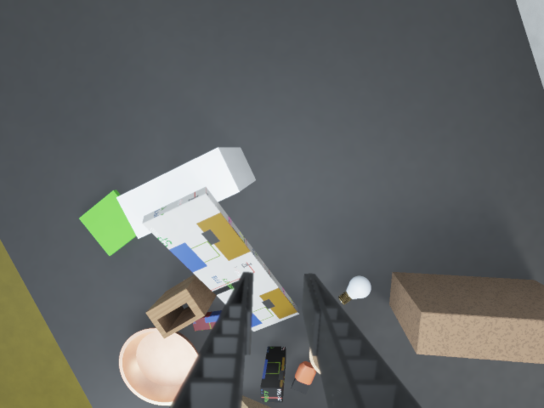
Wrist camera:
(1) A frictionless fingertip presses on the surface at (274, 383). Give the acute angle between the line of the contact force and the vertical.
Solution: around 89 degrees
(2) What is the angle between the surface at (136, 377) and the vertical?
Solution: around 32 degrees
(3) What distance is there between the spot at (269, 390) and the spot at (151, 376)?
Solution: around 20.8 cm
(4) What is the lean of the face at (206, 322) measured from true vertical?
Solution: around 90 degrees
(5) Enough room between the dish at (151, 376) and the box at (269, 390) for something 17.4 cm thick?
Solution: no
